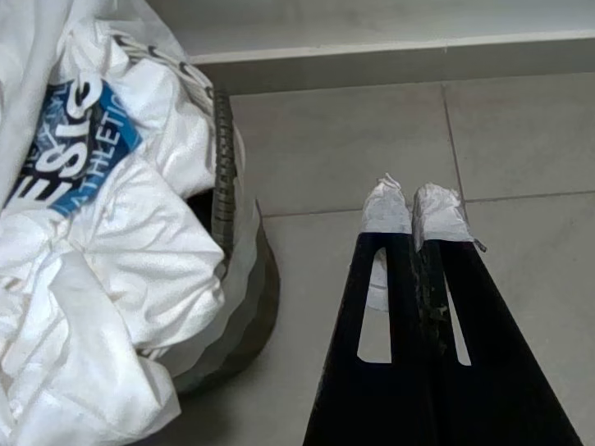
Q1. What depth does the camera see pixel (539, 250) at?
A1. 69.2 cm

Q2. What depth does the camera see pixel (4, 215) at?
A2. 45.0 cm

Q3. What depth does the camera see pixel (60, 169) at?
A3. 46.8 cm

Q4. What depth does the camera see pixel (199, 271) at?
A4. 36.5 cm

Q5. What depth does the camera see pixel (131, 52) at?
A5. 50.6 cm

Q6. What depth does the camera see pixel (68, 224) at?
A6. 43.6 cm

